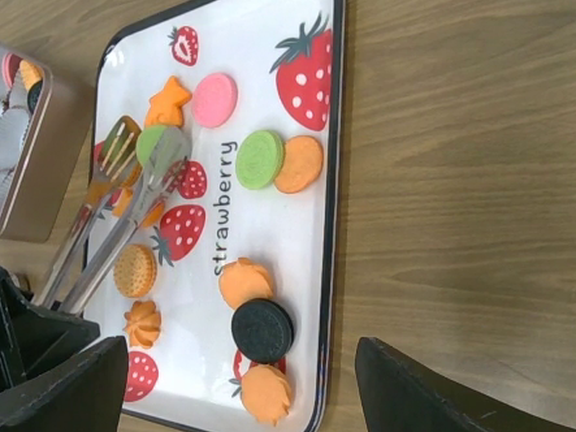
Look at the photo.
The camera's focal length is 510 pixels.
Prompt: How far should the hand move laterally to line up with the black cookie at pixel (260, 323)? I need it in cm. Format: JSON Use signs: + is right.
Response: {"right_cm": 1.4}

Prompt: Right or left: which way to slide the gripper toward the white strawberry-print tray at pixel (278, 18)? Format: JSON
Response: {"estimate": "right"}

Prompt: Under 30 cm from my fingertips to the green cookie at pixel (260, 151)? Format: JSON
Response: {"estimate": true}

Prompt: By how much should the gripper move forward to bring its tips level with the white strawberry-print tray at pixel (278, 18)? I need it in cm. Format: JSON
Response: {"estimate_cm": 31.1}

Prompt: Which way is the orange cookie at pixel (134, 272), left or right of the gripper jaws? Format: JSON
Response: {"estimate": "left"}

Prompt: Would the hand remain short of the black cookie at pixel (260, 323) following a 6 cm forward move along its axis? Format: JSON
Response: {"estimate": true}

